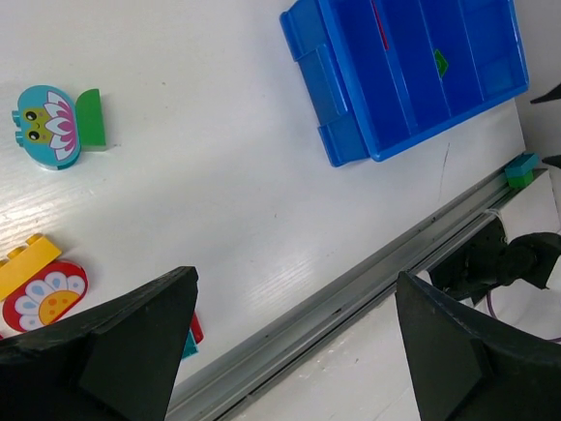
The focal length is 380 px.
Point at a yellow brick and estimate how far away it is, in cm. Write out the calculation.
Location: (26, 260)
Opposite edges: (11, 251), (31, 277)
Size in pixels = √((31 − 11)² + (277 − 251)²) = 33 px
Physical size ≈ 2.4 cm
Distance from the camera = focal length × physical size / size in pixels = 380 × 2.4 / 33 = 27.6 cm
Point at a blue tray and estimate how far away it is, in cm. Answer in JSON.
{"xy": [379, 44], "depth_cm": 44.5}
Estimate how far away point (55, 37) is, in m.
0.326
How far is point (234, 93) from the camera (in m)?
0.412
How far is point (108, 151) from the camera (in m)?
0.350
